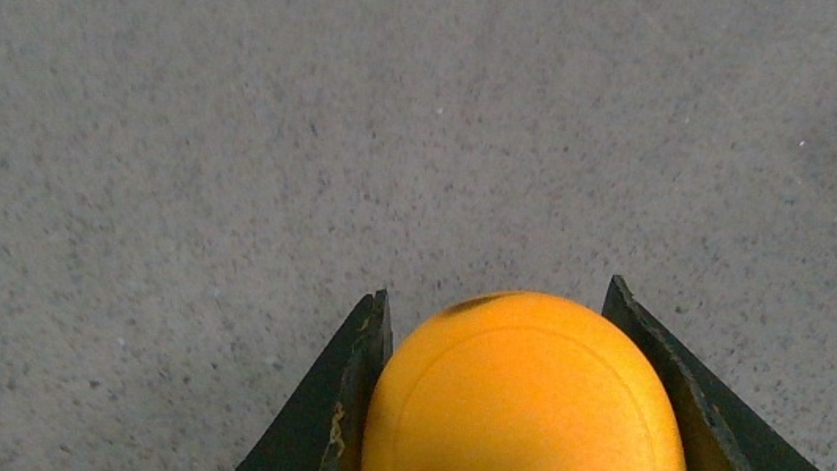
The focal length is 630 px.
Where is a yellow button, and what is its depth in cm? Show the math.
Location: (521, 425)
Edge pixels: (368, 418), (673, 418)
Size in pixels = 673 − 368 = 305 px
True size ≈ 3.6 cm
Depth = focal length × true size / size in pixels = 630 × 3.6 / 305 = 7.4 cm
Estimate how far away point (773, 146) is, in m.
0.347
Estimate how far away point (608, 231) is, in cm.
29.5
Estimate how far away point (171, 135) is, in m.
0.298
